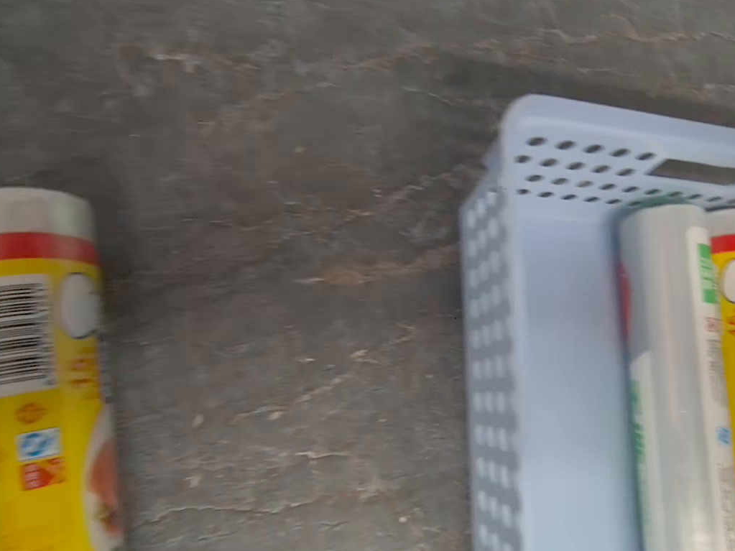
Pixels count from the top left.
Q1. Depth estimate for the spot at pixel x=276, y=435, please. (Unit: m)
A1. Its depth is about 0.232 m.

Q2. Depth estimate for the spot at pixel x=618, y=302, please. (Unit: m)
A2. Its depth is about 0.276 m.

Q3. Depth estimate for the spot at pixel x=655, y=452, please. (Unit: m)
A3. Its depth is about 0.229 m.

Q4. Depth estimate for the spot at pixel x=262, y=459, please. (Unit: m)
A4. Its depth is about 0.229 m.

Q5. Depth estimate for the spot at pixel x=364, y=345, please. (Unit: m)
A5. Its depth is about 0.248 m.

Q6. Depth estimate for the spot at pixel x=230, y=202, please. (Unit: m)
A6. Its depth is about 0.256 m.

